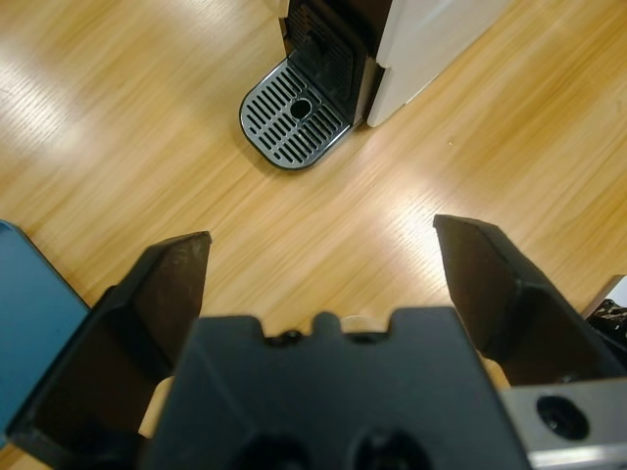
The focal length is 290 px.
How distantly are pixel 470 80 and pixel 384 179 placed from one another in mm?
132

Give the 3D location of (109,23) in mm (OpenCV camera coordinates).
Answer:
(-209, -229, 279)

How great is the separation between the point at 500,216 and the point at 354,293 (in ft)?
0.529

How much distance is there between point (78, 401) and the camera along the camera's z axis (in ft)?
0.202

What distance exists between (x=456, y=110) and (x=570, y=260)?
0.187 m

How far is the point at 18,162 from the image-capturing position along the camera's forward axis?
274 mm

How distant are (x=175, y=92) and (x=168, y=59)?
3.4 centimetres

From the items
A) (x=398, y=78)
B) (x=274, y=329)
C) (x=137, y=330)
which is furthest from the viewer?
(x=274, y=329)

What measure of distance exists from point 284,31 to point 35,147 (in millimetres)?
264

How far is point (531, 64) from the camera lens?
11.34 inches

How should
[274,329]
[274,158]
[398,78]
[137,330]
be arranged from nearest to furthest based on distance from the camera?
[137,330] → [398,78] → [274,158] → [274,329]

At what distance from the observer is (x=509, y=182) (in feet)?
0.934

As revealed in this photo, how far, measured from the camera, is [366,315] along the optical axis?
0.917 ft

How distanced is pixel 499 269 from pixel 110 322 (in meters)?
0.102

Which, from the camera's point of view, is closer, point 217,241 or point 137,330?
point 137,330

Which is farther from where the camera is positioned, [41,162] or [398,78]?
[41,162]

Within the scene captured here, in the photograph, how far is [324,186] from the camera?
0.281 m

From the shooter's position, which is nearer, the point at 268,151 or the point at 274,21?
the point at 268,151

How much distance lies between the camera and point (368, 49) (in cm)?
16.4

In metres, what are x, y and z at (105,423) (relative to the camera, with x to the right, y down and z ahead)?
(-0.051, 0.040, 0.068)

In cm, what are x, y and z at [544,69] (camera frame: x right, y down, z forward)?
(22.7, -18.7, 28.8)

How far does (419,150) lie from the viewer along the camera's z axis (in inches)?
11.18

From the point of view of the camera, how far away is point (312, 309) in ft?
0.914
